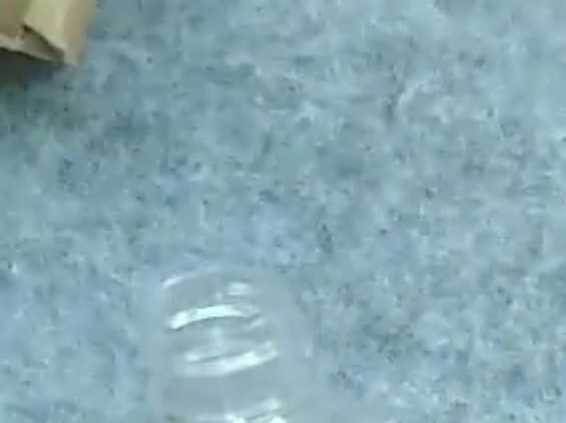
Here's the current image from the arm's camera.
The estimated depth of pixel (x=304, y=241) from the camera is 19.3cm.
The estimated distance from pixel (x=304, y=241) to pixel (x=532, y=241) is 5.1cm.
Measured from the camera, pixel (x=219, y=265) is 19.1cm away.
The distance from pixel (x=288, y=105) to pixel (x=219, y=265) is 3.6cm.
